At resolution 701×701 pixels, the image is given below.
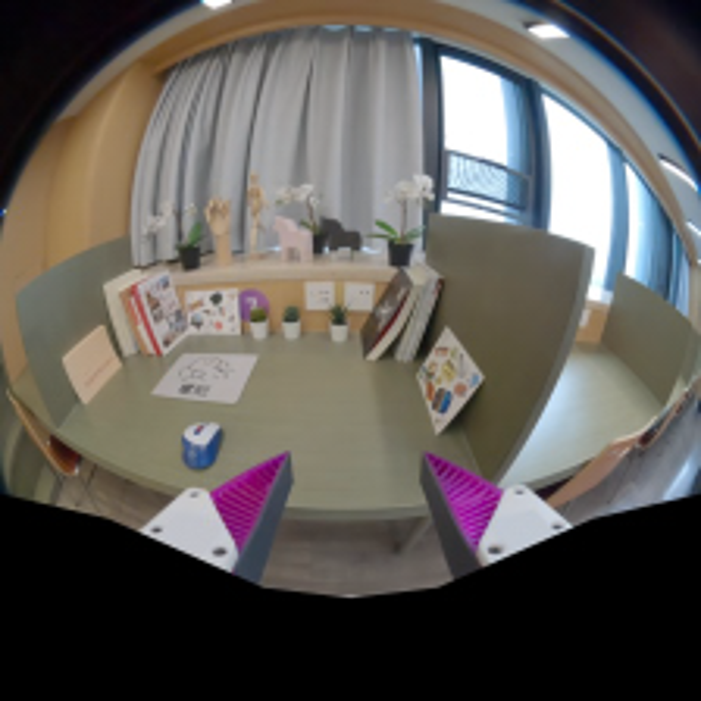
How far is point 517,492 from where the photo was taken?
0.09m

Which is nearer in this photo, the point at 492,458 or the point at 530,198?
the point at 492,458

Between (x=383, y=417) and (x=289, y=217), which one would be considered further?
(x=289, y=217)

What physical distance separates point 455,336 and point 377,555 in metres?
0.90

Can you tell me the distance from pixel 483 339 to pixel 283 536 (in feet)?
3.43

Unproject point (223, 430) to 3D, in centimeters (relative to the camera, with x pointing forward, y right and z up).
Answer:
(48.6, -25.3, -16.0)

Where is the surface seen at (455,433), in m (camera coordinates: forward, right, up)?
(0.501, 0.207, -0.167)

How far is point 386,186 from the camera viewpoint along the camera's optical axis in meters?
0.98

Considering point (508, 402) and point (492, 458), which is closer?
point (508, 402)

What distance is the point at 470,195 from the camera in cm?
113.6

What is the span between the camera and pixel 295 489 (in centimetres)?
38.8

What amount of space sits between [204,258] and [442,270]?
0.94 meters

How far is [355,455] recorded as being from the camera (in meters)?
0.46

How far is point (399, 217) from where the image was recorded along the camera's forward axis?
105.3 cm

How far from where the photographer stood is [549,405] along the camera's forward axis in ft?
1.86

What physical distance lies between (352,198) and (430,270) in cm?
58.9

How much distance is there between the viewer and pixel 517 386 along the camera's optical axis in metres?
0.33

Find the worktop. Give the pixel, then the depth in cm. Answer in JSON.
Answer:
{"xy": [330, 424], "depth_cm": 52.5}
